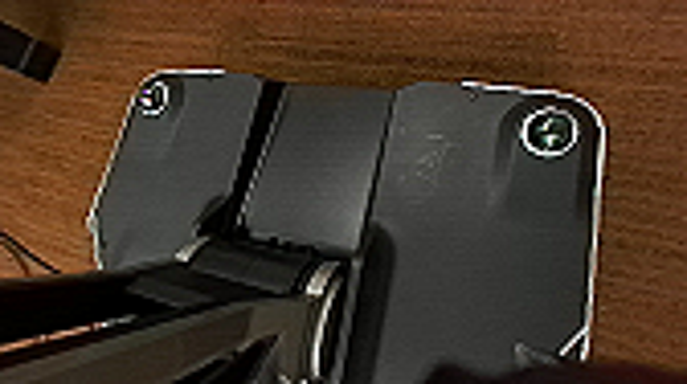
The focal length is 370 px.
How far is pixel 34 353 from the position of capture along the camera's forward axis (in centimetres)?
13.7

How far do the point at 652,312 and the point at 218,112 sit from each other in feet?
2.239

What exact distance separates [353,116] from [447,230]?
215 mm

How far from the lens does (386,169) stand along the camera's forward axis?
438mm

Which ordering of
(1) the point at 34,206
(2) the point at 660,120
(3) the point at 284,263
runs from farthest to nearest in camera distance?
1. (1) the point at 34,206
2. (2) the point at 660,120
3. (3) the point at 284,263

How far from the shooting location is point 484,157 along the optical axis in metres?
0.413

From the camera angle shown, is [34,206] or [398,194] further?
[34,206]

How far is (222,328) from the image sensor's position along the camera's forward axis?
0.713 feet

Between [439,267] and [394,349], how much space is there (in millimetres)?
97

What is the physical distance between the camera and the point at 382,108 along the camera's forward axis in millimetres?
517

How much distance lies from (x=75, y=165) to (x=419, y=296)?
0.966 meters

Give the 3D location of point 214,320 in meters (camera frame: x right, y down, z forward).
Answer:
(-0.073, 0.074, 0.210)

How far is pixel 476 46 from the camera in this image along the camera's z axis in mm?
697

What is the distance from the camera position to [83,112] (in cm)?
93.8

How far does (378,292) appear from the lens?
0.398 metres

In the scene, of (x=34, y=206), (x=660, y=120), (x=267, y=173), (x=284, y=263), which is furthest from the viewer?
(x=34, y=206)

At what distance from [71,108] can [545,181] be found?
3.515ft

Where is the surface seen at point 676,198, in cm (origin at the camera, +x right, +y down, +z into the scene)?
(48.0, 0.9, 53.0)

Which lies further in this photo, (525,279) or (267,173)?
(267,173)

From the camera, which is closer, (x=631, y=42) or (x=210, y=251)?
(x=210, y=251)

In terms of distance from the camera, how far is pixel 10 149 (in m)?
1.024

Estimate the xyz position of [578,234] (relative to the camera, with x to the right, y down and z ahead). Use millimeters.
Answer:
(239, 44, 374)

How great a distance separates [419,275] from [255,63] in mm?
651
